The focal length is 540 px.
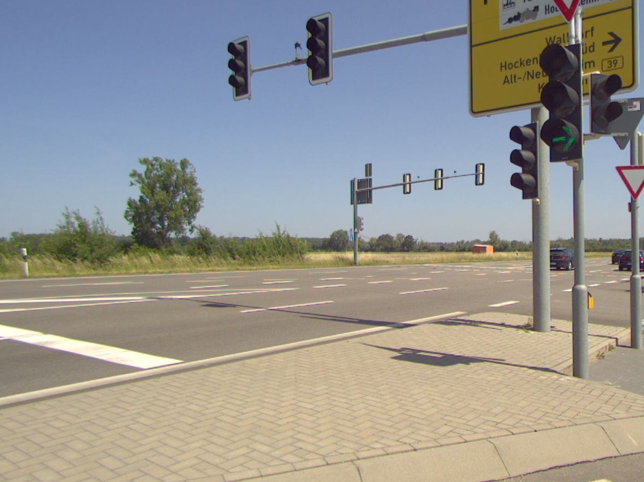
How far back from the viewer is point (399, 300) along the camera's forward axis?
1313 centimetres

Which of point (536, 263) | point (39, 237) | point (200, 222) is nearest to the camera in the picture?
point (536, 263)

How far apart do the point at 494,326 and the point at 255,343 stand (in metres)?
3.67

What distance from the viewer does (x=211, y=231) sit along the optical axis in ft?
110

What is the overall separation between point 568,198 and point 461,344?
2326 mm

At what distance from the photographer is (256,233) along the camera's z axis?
36283mm

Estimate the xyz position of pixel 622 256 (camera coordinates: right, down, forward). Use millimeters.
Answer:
(19789, 943, 33065)

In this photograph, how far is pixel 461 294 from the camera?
14.9m

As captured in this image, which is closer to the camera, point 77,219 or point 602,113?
point 602,113

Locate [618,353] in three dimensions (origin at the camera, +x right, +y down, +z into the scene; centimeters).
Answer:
(424, 156, 717)

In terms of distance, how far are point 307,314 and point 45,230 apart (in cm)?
2152

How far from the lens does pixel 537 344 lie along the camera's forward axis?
670 centimetres

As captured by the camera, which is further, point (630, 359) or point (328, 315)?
point (328, 315)

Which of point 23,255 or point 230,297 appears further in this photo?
point 23,255

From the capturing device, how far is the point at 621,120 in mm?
5248

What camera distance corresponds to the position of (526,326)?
821cm

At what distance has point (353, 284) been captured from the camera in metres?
17.9

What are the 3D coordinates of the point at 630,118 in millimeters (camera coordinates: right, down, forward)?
(3198, -1233, 5217)

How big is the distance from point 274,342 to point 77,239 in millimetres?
22787

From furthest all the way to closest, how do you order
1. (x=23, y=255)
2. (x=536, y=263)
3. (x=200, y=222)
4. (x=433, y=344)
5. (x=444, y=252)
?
1. (x=444, y=252)
2. (x=200, y=222)
3. (x=23, y=255)
4. (x=536, y=263)
5. (x=433, y=344)

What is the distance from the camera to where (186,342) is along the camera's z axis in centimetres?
782

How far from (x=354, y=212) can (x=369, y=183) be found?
7.78 feet

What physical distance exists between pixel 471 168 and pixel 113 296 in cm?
2453
